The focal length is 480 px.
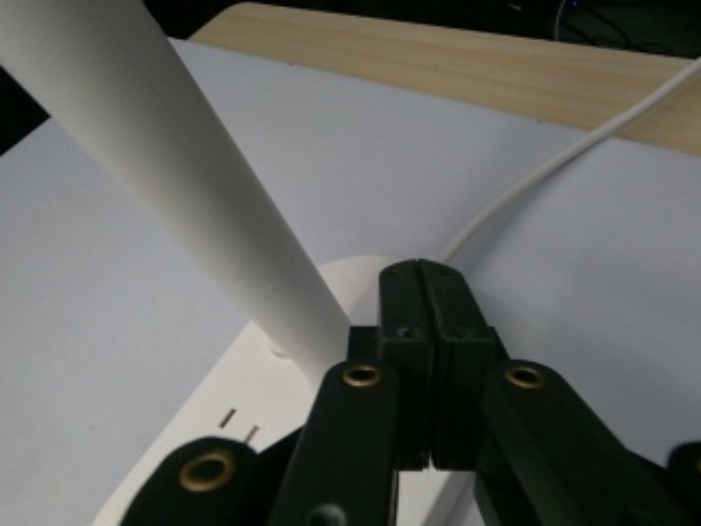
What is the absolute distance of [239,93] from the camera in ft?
1.18

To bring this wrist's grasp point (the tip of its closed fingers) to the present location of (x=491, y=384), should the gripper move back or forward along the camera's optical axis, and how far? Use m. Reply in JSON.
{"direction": "back", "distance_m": 0.045}

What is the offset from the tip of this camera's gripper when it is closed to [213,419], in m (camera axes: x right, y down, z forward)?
(-0.063, 0.051, 0.063)

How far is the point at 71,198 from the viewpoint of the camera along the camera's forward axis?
0.35 meters

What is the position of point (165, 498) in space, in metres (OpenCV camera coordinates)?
(-0.020, 0.025, 0.052)

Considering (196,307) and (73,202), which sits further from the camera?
(73,202)

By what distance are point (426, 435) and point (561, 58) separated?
297 mm

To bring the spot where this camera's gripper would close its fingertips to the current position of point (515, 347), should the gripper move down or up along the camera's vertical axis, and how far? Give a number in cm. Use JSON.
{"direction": "down", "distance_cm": 2.7}

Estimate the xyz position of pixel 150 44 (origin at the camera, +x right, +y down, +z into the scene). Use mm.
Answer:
(-31, -33, 73)

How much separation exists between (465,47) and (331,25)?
133 millimetres

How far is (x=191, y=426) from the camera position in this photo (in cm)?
17.7

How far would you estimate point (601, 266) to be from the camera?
7.58 inches

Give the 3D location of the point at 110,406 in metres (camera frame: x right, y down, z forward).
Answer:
(-0.116, 0.069, 0.233)

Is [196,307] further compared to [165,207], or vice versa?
[196,307]

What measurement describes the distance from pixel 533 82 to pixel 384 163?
110 mm

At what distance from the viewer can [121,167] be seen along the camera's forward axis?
83 mm

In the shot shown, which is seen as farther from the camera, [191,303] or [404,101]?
[404,101]

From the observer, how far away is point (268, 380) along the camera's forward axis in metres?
0.18

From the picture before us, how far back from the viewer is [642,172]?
0.692 feet

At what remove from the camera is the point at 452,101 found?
10.99 inches

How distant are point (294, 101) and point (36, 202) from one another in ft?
0.70

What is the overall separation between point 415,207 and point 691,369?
136mm

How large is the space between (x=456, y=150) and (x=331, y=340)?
159mm

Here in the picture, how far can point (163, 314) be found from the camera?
256mm

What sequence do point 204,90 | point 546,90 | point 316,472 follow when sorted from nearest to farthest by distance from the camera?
point 316,472 < point 546,90 < point 204,90

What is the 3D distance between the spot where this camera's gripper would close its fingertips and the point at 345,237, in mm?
136

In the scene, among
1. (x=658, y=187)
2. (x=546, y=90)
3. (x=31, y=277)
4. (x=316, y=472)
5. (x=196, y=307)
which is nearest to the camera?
(x=316, y=472)
